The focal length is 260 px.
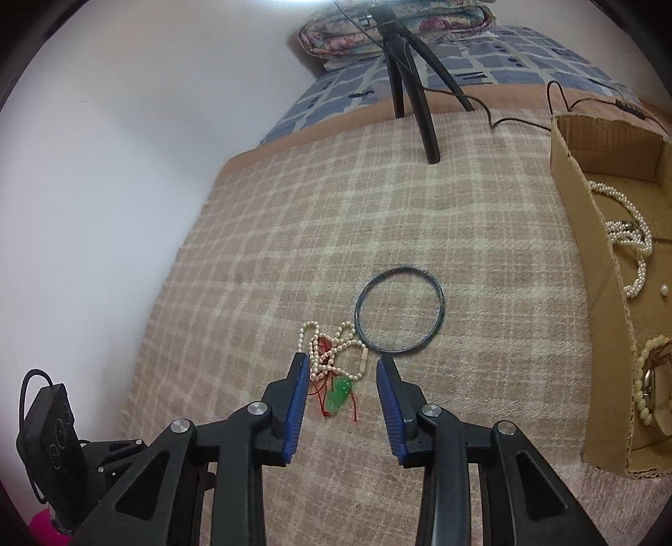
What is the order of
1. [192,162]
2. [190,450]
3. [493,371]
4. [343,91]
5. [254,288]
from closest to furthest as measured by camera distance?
[190,450] < [493,371] < [254,288] < [192,162] < [343,91]

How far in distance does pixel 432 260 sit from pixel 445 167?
0.387 ft

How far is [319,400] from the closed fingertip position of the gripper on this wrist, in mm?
76

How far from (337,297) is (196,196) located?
0.477 metres

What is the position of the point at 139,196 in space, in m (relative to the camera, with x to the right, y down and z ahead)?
(-0.399, -0.191, 0.377)

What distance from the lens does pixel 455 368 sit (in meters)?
0.151

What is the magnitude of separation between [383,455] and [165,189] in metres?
0.585

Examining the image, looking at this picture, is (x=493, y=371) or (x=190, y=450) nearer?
(x=190, y=450)

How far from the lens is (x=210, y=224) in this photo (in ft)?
1.432

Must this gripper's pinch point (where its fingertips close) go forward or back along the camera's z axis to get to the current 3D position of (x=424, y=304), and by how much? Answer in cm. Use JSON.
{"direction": "forward", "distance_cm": 5.2}

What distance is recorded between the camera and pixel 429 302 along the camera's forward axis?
180mm

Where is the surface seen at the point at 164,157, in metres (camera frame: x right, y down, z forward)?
(-0.374, -0.290, 0.408)

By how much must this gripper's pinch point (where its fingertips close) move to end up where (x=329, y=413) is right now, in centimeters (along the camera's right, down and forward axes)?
(-0.8, 5.4, 4.9)

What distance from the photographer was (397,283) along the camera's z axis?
0.201 meters

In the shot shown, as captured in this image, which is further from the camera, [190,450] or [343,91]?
[343,91]

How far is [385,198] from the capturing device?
25.0 cm

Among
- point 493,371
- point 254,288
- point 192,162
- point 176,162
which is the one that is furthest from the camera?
point 192,162

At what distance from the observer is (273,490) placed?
6.54 inches

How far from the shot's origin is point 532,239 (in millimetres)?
156

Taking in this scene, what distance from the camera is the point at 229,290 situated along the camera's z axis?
1.005ft

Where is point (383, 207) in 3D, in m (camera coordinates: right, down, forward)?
(0.045, -0.085, 0.246)

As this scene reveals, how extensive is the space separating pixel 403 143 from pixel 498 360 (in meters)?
0.276

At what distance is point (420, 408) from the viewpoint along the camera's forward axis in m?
0.076

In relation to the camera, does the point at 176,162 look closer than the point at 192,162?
Yes

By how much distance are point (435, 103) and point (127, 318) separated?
0.658 metres

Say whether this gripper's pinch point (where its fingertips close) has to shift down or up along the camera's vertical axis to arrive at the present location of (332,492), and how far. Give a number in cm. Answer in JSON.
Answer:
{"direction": "down", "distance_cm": 10.8}

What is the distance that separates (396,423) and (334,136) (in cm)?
42.0
